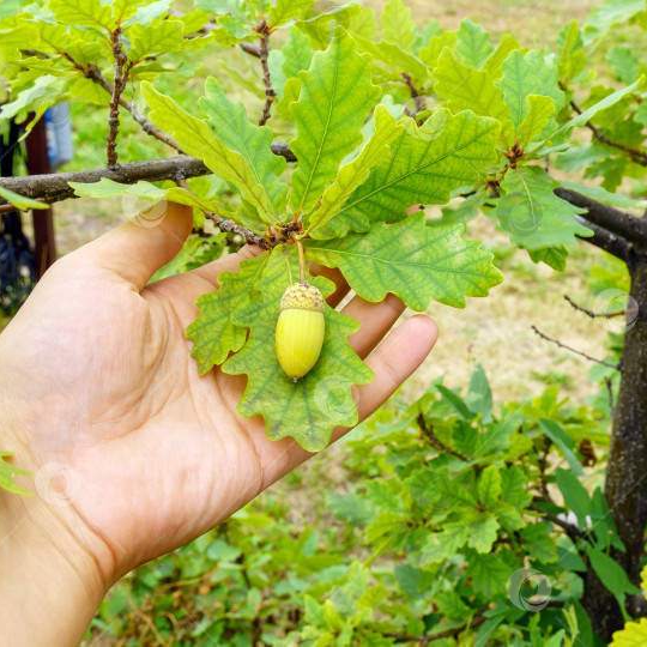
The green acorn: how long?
Around 1.3 in.
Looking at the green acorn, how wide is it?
Around 0.6 in.
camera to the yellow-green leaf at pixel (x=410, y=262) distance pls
Around 14.5 in.
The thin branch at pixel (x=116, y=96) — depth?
Around 15.0 in.
